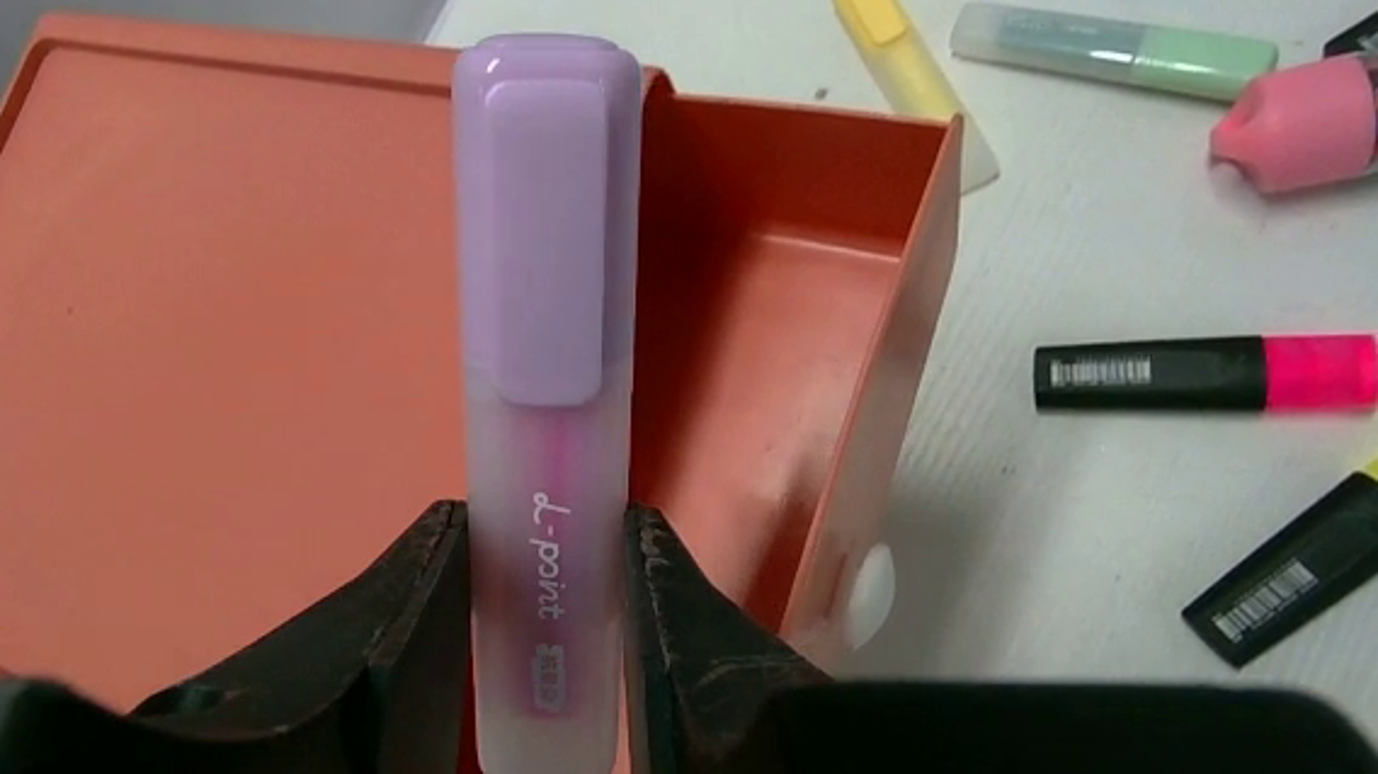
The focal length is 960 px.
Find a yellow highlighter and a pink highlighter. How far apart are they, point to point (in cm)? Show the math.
Yellow highlighter: at (874, 18), depth ≈ 41.3 cm
Pink highlighter: at (549, 107), depth ≈ 11.3 cm
Gap across the image ≈ 19.1 cm
Depth gap = 41.3 - 11.3 = 30.0 cm
Distance = √(gap across the image² + depth gap²) = √(19.1² + 30.0²) = 35.6 cm
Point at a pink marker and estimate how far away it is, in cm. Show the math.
Position in the image: (1299, 132)
Opposite edges: (1287, 68), (1309, 185)
Size in the image = √((1309 - 1287)² + (185 - 68)²) = 119 px
Actual size ≈ 4.1 cm
Depth = focal length × actual size / size in the image = 960 × 4.1 / 119 = 33.1 cm
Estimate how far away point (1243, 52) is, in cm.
35.3
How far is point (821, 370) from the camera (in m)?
0.229
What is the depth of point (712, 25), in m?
0.461
